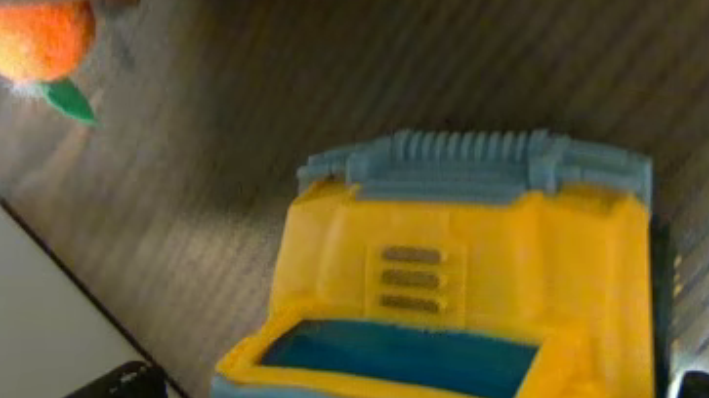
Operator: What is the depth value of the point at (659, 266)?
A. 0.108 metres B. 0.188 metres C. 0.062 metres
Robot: A.
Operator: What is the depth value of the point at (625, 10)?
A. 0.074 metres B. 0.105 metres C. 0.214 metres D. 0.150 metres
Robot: B.
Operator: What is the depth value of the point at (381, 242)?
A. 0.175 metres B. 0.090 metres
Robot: B.
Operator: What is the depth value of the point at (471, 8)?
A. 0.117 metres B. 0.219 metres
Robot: A.
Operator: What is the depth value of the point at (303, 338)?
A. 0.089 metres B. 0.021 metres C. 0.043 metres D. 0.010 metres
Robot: A.
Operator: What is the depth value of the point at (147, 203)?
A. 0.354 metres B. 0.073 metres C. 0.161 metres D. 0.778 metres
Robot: C.
